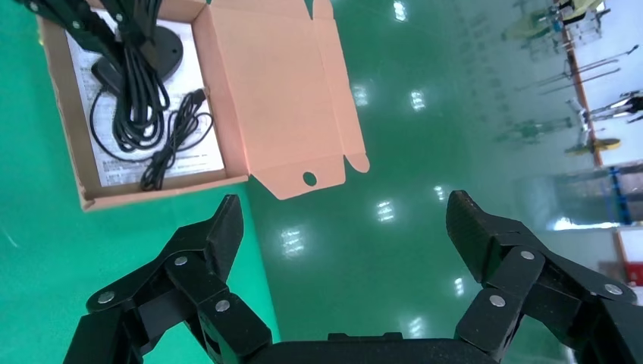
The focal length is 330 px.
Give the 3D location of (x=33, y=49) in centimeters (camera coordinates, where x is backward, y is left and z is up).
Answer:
(-33.9, 30.0, 14.1)

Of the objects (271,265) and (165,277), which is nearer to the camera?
(165,277)

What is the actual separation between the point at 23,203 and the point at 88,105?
12.0cm

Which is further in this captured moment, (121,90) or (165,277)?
(121,90)

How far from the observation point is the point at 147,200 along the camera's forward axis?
0.382 metres

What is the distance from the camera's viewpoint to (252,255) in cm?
46.5

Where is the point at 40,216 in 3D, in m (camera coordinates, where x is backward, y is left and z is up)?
(-0.319, 0.276, -0.030)

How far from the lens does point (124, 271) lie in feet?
1.175

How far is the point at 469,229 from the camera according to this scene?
0.129 meters

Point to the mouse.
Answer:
(162, 48)

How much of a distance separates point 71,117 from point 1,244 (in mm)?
138

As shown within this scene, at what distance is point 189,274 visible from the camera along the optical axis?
9.5cm

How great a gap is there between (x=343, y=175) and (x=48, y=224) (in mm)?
362

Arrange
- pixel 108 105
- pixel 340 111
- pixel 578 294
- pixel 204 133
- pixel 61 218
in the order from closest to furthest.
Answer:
pixel 578 294, pixel 61 218, pixel 108 105, pixel 204 133, pixel 340 111

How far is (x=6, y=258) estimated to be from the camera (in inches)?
11.70

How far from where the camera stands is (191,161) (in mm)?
430

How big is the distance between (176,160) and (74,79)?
134mm

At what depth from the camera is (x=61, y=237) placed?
32.6 cm
